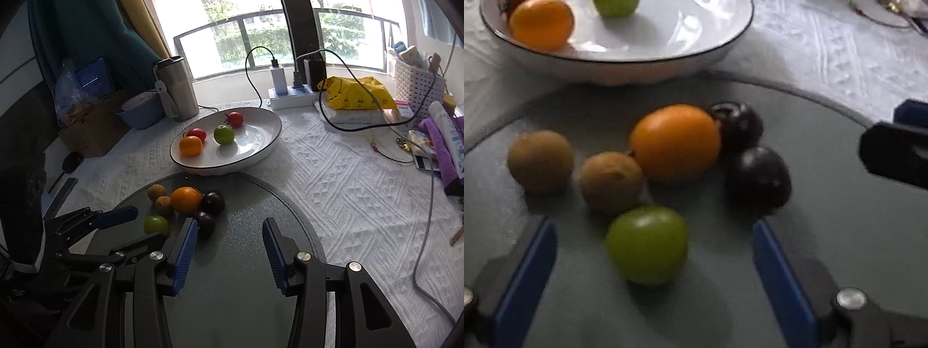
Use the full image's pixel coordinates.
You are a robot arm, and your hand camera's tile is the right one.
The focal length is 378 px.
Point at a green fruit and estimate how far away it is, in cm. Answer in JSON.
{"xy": [647, 244], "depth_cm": 12.0}
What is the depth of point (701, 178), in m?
0.169
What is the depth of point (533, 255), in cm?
9.3
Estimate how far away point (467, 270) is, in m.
0.128
